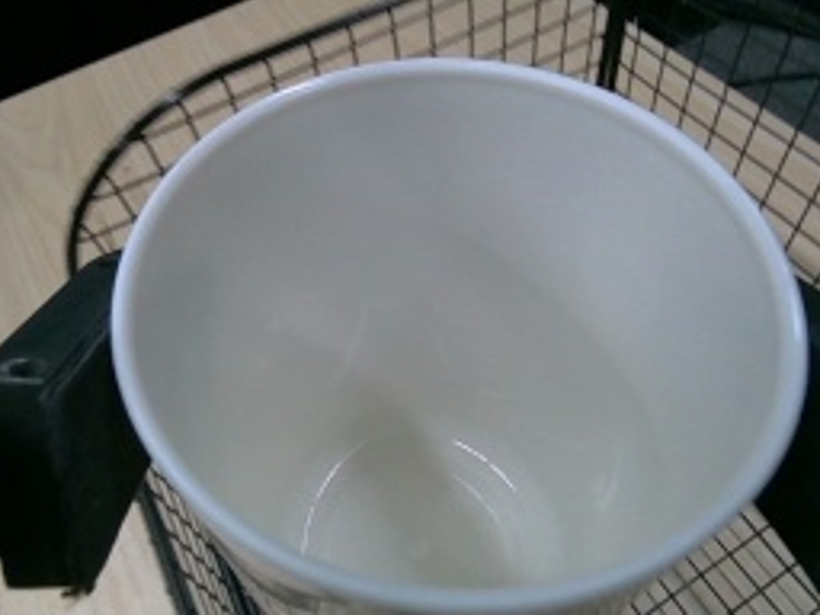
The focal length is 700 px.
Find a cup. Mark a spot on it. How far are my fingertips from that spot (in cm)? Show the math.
Where the fingertips would meet: pixel (412, 270), depth ≈ 11.2 cm
Cup: pixel (450, 328), depth ≈ 11.0 cm
Ahead = object depth - fingertip depth = 11.0 - 11.2 = -0.2 cm
Right of the fingertips ≈ 0.6 cm
Down from the fingertips ≈ 0.9 cm
Straight-line distance = √(ahead² + right² + down²) = √((-0.2)² + 0.6² + 0.9²) = 1.1 cm
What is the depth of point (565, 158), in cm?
8.4
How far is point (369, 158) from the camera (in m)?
0.090
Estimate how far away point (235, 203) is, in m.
0.082
